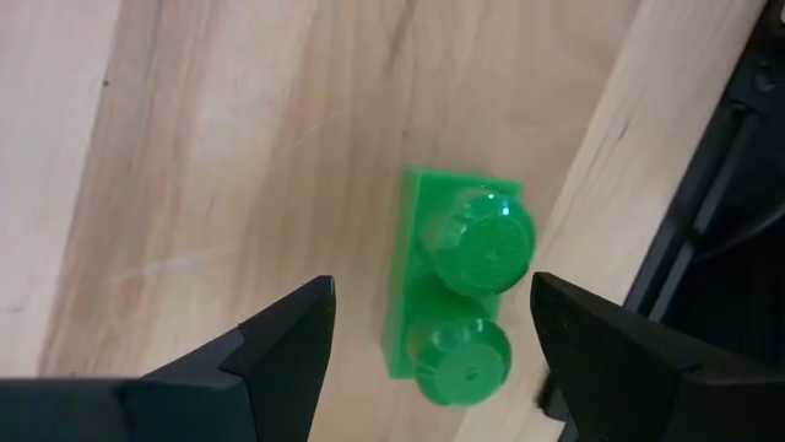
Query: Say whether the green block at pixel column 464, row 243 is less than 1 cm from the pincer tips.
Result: No.
